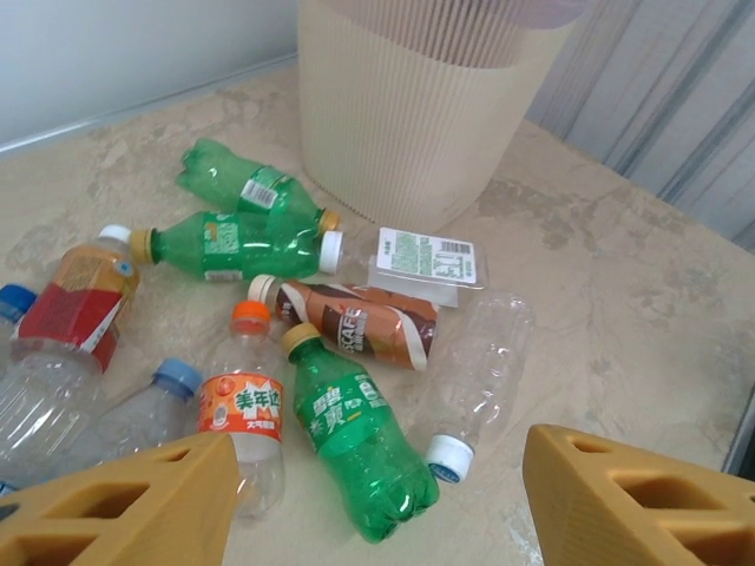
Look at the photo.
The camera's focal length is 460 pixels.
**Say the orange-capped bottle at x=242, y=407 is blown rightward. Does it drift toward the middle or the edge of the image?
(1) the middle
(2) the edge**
1

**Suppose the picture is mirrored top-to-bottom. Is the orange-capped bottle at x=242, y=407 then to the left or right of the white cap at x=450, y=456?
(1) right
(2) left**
2

